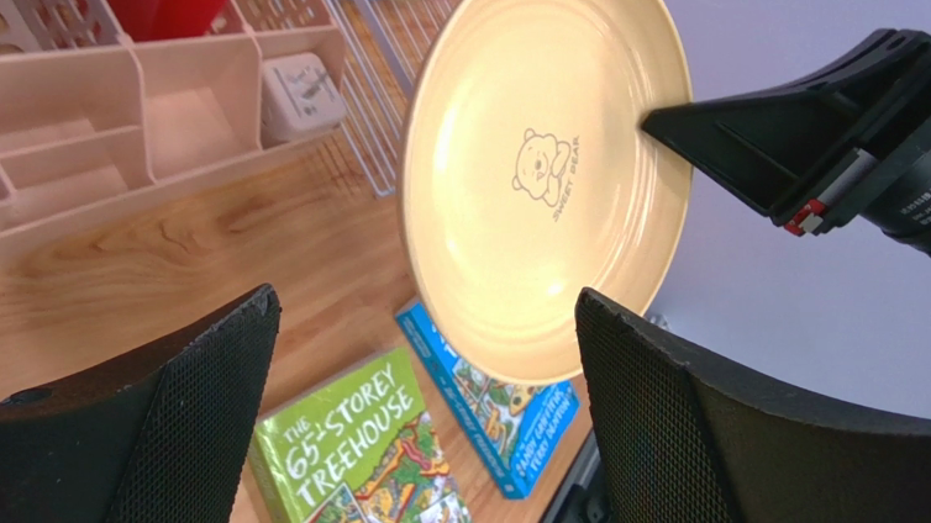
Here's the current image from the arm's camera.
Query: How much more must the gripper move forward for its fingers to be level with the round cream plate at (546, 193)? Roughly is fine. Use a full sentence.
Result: Looking down the gripper's axis, the fingertips are behind the round cream plate at (546, 193) by 0.10 metres.
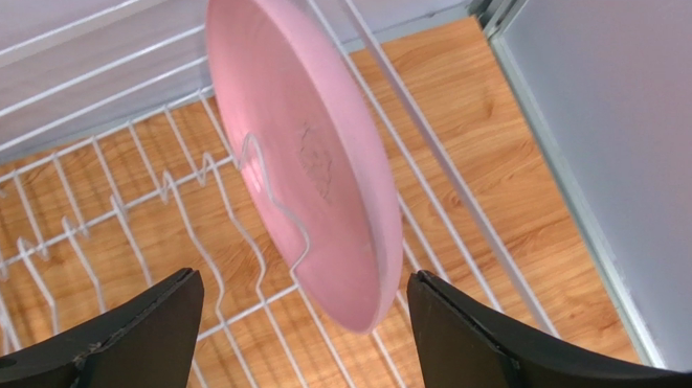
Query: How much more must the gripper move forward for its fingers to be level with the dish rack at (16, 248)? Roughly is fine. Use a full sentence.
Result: Looking down the gripper's axis, the fingertips are behind the dish rack at (16, 248) by 0.12 metres.
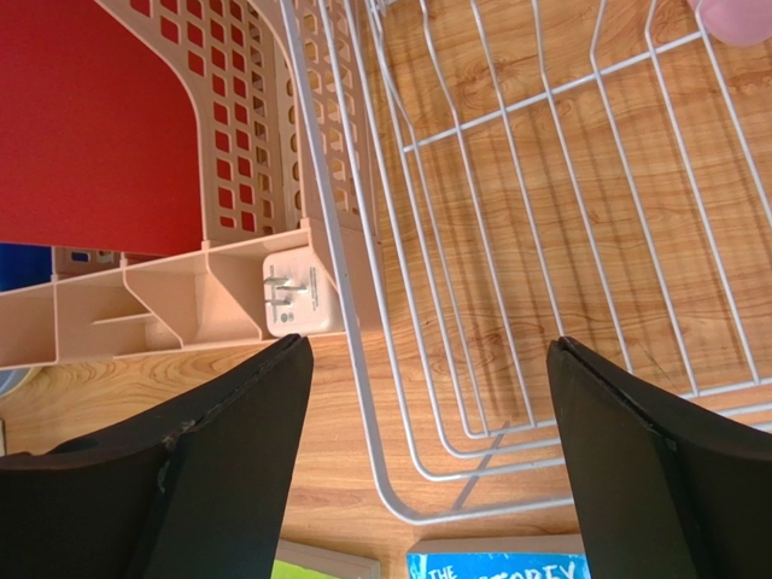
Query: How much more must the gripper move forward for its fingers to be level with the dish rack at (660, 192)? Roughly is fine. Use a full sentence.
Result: Looking down the gripper's axis, the fingertips are behind the dish rack at (660, 192) by 0.16 metres.
